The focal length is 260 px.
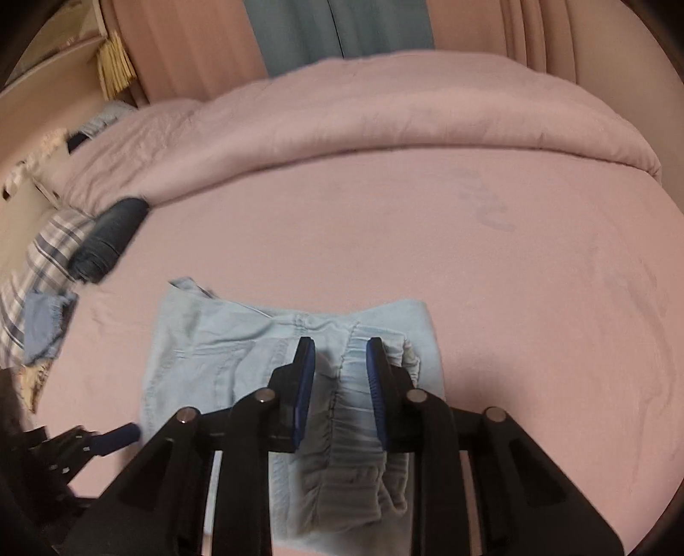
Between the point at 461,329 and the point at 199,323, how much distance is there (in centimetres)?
20.0

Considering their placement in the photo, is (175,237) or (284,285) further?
(175,237)

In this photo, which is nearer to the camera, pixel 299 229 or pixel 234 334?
pixel 234 334

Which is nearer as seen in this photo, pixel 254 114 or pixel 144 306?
pixel 144 306

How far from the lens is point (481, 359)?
5.61 inches

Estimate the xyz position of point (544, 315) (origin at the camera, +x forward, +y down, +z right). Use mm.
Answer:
(145, 28, 143)

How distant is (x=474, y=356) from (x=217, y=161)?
471mm

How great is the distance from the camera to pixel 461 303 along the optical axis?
0.170 m

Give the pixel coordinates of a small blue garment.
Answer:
[43, 324]

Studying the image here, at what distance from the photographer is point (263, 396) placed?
0.077m

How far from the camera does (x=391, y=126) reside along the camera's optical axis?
31.2 centimetres

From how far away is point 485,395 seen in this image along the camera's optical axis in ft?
0.422

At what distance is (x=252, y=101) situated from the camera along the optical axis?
66.5 cm

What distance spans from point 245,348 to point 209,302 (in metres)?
0.064

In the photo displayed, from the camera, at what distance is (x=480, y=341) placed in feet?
0.489

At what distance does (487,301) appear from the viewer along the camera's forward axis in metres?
0.164

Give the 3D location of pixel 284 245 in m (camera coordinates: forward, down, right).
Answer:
(0.268, -0.032, -0.060)

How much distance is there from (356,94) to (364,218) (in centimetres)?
29.6
